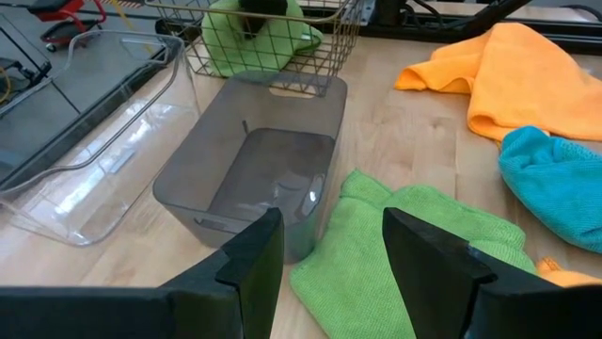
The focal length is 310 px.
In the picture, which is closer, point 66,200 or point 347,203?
point 347,203

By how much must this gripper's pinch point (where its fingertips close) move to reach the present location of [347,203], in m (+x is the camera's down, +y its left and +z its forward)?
(0.011, -0.033, 0.188)

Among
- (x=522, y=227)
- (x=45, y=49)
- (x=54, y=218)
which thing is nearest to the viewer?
(x=522, y=227)

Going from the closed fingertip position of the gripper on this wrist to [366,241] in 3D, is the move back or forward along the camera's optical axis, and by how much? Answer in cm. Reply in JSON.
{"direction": "forward", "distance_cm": 16.1}

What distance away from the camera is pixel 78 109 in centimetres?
45.4

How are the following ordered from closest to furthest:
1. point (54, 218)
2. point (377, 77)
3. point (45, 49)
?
point (54, 218)
point (377, 77)
point (45, 49)

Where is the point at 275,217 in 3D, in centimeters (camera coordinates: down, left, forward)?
(1.4, 0.9, 9.5)

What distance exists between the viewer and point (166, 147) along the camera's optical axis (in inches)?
15.93

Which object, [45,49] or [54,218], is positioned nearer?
[54,218]

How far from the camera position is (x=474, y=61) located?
427 millimetres

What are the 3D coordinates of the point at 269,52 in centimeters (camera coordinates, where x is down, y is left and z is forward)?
(-17.6, 5.0, 44.5)

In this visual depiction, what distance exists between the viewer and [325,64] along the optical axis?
50.7 centimetres

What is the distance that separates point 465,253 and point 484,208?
284 mm

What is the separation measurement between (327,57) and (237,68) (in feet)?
0.508

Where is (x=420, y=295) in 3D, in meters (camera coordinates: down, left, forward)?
(0.031, -0.030, 0.078)

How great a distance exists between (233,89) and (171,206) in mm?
171

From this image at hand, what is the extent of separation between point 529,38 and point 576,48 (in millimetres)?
117

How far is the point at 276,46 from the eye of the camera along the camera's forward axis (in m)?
0.443

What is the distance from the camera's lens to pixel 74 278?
0.292 meters

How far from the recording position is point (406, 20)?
0.553 meters

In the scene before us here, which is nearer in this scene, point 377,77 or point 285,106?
point 285,106

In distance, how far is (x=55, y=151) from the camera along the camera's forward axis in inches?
15.71

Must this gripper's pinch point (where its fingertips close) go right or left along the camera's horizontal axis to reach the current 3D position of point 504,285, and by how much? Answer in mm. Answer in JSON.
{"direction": "right", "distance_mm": 28}

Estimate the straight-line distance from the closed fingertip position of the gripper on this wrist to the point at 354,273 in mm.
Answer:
163

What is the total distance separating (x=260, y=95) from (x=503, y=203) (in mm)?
297

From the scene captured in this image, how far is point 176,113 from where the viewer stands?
1.481ft

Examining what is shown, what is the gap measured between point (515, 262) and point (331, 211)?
163 millimetres
